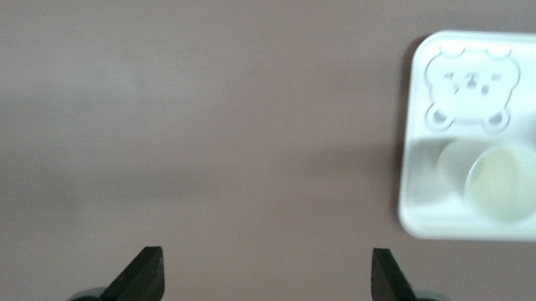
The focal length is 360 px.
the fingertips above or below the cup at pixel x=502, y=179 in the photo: Below
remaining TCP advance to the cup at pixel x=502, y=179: 18 cm
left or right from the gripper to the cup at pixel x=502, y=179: Right
